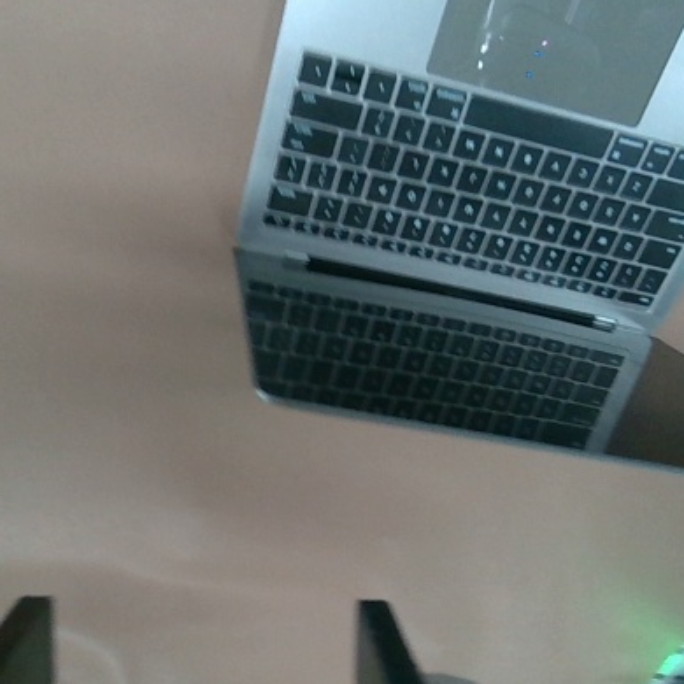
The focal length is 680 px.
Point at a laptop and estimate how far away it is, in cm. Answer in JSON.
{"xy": [513, 134], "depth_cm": 39.7}
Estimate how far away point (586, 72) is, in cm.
38.4
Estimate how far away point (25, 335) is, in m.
0.447
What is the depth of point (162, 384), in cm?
47.0
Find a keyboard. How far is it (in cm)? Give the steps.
Pixel: (395, 163)
Endpoints: (476, 271), (516, 105)
Size in the image = sqrt((516 - 476)^2 + (271 - 105)^2) = 171 px
Actual size ≈ 10.0 cm
Depth = focal length * actual size / size in the image = 680 * 10.0 / 171 = 39.8 cm
